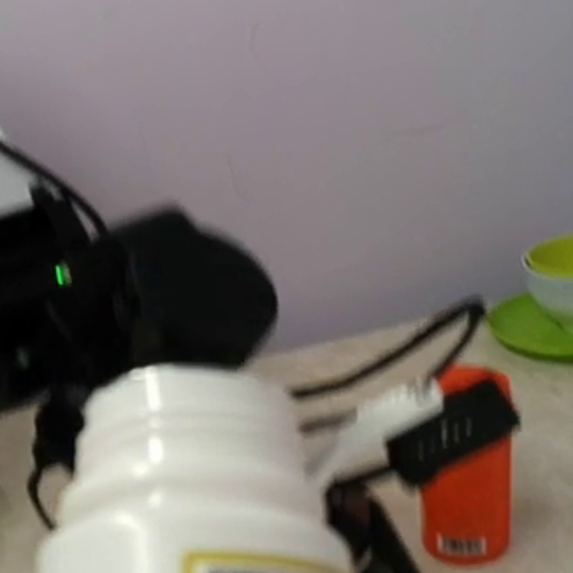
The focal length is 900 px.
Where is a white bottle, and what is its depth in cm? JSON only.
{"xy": [194, 528], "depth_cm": 7.8}
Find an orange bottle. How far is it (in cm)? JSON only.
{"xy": [466, 501], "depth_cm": 47.2}
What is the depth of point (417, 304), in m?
0.909
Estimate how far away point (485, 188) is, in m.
0.908
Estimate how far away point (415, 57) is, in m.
0.859
